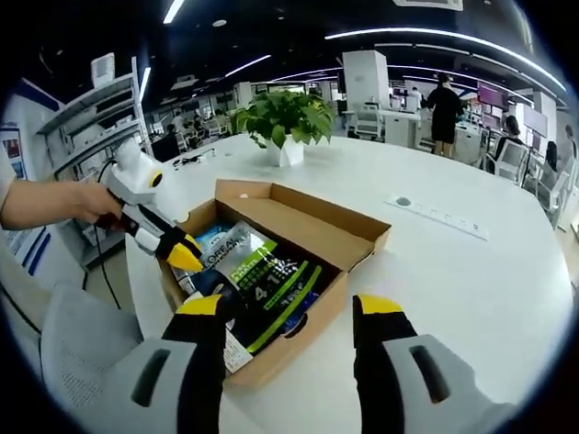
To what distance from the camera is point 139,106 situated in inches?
52.41

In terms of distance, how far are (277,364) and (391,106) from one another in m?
6.023

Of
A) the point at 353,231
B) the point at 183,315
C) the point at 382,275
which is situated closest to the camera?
the point at 183,315

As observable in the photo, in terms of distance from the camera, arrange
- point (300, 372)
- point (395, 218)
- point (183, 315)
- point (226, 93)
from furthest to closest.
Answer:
point (226, 93) → point (395, 218) → point (300, 372) → point (183, 315)

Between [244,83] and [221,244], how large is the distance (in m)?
7.003

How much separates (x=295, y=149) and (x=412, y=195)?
443 mm

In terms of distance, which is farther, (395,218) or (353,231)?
(395,218)

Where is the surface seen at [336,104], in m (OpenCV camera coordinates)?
(1.374, -3.256, 4.790)

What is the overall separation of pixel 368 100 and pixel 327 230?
18.048 feet

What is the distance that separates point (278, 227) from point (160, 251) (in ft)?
0.568

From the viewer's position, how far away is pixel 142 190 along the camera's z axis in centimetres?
19.8

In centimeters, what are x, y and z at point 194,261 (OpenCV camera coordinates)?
(-12.5, 5.9, 23.0)

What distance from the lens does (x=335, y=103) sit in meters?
4.837

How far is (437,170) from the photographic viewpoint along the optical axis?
0.574m

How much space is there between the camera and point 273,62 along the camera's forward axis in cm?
461.5

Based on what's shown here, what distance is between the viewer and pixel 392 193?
18.60 inches

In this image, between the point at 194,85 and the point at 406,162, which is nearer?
the point at 406,162

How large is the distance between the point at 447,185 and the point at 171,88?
7126mm

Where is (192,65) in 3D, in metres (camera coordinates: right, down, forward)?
(-2.640, -4.120, 3.556)

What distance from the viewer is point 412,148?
8.195 ft

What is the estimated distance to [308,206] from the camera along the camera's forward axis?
40.2cm

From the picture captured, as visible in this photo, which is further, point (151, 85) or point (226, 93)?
point (226, 93)

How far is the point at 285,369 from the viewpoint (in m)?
0.176
